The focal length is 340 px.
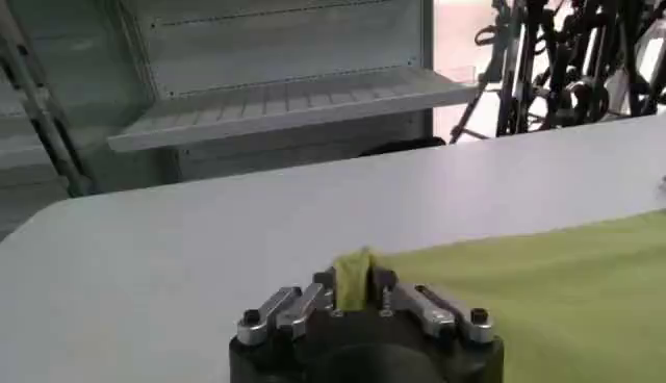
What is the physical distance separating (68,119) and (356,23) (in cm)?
81.2

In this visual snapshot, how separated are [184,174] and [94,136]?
1.491 ft

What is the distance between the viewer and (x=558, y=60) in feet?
3.129

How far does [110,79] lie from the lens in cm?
83.9

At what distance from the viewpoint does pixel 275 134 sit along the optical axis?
116.0cm

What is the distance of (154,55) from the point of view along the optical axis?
102.3cm

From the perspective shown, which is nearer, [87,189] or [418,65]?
[87,189]

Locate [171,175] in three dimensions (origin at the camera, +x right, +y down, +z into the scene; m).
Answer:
(-0.542, -0.057, 1.158)

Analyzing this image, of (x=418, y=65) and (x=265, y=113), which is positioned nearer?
(x=265, y=113)

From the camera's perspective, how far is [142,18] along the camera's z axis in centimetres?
97.5

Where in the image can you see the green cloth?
(541, 282)

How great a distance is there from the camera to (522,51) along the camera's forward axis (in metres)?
1.000

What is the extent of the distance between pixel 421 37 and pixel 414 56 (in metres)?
0.063

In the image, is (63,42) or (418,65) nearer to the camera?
(63,42)

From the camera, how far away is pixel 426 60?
112.5 cm

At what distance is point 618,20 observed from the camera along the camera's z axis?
100.3 centimetres

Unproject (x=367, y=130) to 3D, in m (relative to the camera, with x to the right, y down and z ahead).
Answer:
(0.128, -0.214, 1.198)

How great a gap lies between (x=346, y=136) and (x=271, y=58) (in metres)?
0.352
